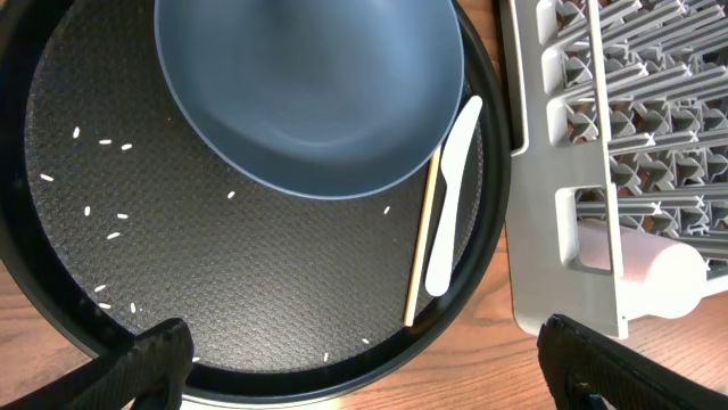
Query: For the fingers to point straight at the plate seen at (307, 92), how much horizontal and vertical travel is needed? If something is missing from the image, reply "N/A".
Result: left by 0.045 meters / up by 0.025 meters
